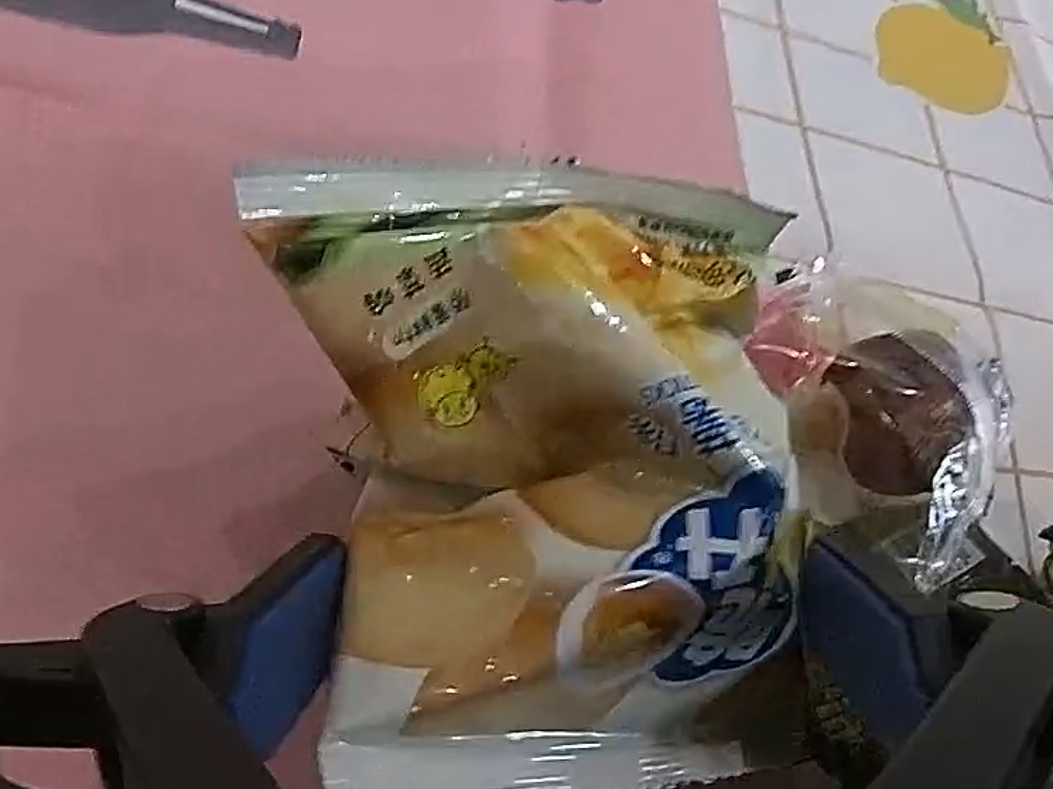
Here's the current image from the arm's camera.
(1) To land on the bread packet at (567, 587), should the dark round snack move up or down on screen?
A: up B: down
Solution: B
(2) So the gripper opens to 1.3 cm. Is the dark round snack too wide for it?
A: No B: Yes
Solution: B
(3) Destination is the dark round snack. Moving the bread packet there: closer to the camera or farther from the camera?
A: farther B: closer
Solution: A
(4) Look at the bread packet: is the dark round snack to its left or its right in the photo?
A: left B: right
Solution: B
